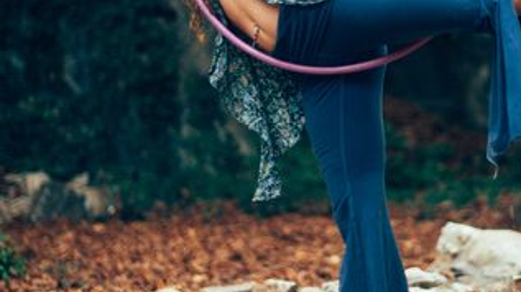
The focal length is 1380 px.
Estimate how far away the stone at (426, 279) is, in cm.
787.9
